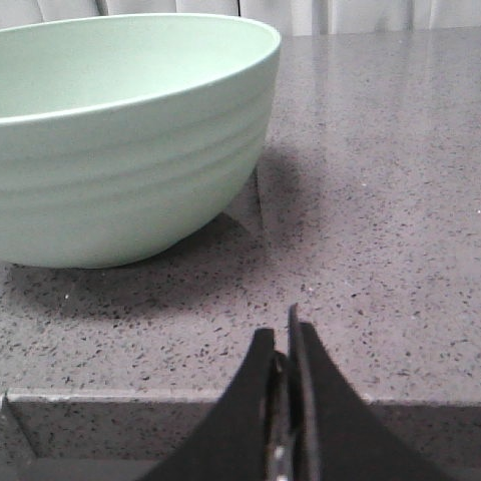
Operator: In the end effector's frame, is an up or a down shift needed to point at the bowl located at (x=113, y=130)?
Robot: up
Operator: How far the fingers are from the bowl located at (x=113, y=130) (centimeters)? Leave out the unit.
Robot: 10.0
